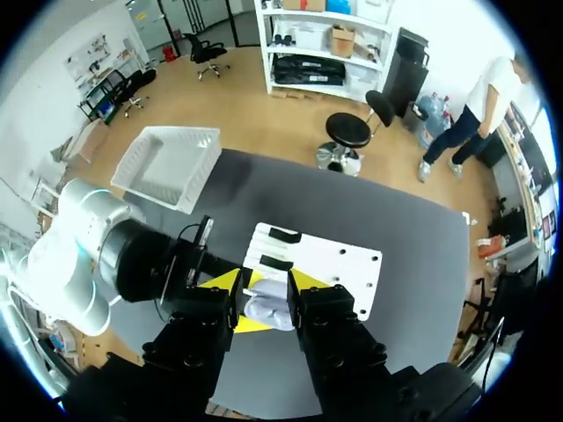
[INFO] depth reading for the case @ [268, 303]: 5.6 in.
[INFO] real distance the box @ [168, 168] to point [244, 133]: 47.1 in.
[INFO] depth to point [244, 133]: 62.7 in.
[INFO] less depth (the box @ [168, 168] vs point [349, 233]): Point [349, 233].
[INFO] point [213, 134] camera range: 18.7 in.
